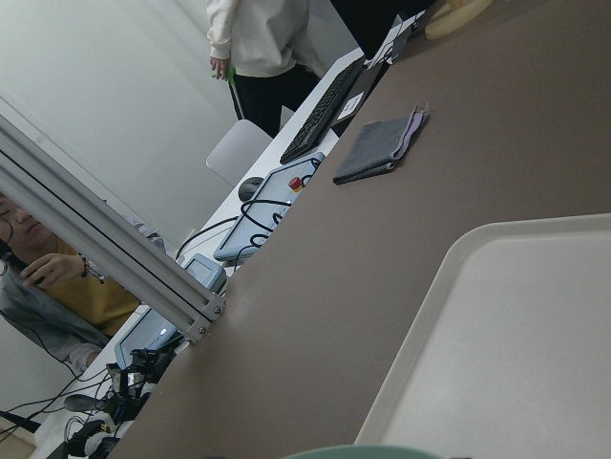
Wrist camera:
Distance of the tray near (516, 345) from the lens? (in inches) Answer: Approximately 11.6 inches
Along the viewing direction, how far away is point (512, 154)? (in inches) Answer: Approximately 17.3 inches
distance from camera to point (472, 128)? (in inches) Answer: Approximately 20.6 inches
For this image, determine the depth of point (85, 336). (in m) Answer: Approximately 1.437 meters
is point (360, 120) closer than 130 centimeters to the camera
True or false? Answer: True
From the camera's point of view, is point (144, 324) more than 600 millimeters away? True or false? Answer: True
